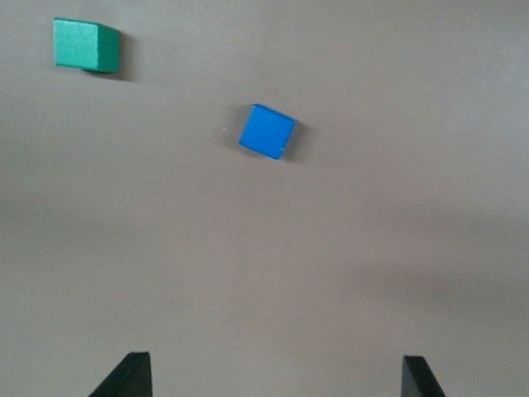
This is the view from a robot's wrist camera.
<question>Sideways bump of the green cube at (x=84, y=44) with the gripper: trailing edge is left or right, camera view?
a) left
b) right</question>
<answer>b</answer>
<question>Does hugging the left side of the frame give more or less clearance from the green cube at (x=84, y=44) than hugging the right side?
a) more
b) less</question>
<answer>b</answer>
